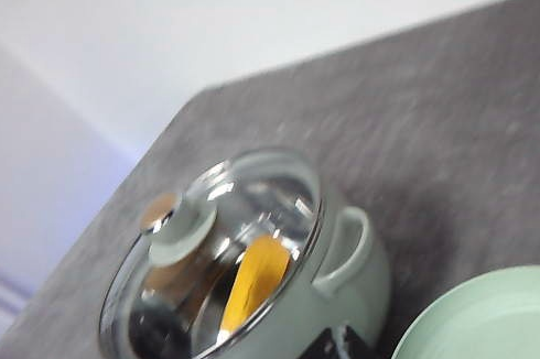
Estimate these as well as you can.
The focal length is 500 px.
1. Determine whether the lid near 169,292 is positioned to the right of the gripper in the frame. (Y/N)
N
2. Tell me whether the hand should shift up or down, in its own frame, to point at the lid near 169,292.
Go down.
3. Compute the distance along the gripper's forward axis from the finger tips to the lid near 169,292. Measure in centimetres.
That'd be 34.5 cm.
